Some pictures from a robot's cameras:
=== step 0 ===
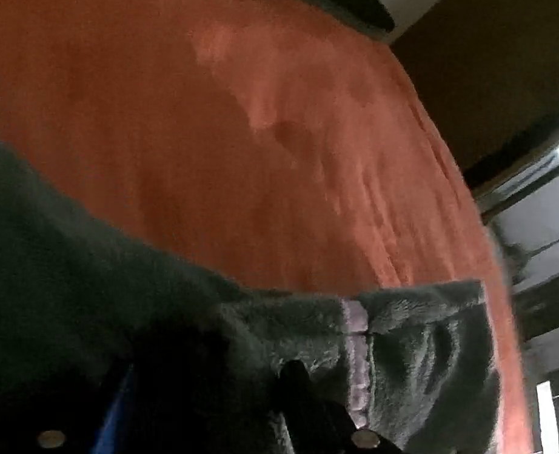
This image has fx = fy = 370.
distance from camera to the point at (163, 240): 206 mm
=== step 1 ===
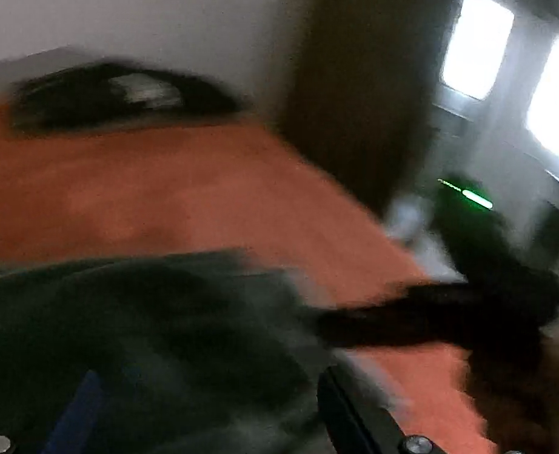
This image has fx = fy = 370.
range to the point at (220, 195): 595 mm
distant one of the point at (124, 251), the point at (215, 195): The point at (215, 195)
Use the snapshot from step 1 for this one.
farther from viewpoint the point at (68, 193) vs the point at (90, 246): The point at (68, 193)
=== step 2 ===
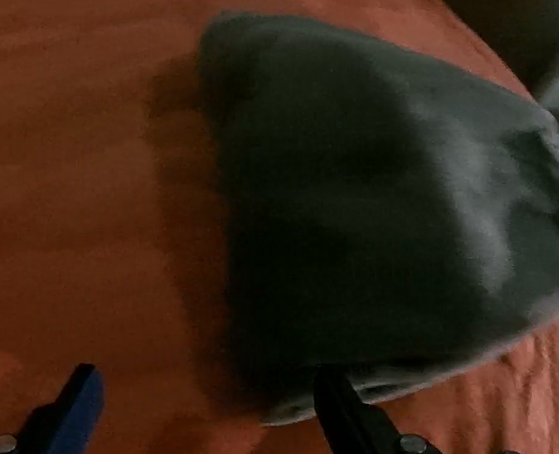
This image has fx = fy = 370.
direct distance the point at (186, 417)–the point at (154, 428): 15 mm
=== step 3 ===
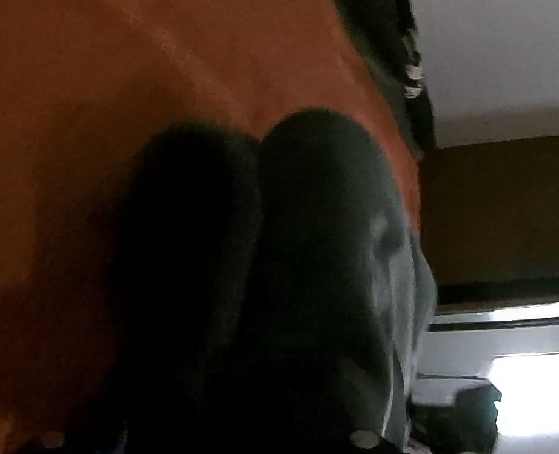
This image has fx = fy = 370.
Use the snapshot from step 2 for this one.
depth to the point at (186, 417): 145 mm
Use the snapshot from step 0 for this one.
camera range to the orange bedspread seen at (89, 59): 231 mm
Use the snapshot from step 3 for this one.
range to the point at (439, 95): 1222 mm
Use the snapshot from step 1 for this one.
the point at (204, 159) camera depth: 684 mm
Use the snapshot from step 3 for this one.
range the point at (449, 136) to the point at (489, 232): 421 mm
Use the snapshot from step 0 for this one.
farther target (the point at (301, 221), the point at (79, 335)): The point at (301, 221)
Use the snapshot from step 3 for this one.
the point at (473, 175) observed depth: 1271 mm
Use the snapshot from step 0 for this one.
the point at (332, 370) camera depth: 133 mm
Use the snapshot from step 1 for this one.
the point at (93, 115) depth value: 624 mm
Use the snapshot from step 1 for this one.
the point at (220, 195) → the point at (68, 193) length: 238 mm
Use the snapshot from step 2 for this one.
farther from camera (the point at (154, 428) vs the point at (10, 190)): The point at (10, 190)
